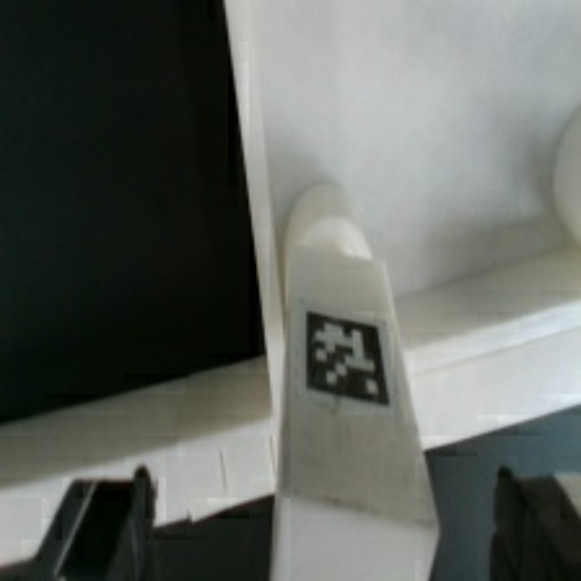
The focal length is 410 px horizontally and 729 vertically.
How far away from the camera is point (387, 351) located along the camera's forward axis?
10.6 cm

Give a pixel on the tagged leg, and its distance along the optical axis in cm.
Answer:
[346, 364], 10.2 cm

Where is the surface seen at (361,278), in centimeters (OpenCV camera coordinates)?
(2.0, -0.1, 12.3)

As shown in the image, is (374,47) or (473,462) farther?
(473,462)

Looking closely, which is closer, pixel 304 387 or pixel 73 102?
pixel 304 387

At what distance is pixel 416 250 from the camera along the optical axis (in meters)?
0.174

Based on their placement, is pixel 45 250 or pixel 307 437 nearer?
pixel 307 437

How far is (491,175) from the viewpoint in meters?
0.169

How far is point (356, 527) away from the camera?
0.262 ft

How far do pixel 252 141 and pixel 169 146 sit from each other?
0.143 feet

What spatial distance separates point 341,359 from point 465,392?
3.22 inches

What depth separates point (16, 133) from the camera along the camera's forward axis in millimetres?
155

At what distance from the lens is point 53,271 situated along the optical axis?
0.168m

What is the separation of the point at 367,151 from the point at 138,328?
4.12 inches

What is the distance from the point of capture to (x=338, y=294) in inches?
4.63

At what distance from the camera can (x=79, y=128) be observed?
0.512 feet

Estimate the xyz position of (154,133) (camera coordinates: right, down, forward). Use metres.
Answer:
(-0.054, -0.033, 0.158)

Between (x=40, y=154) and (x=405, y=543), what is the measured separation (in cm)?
15.3
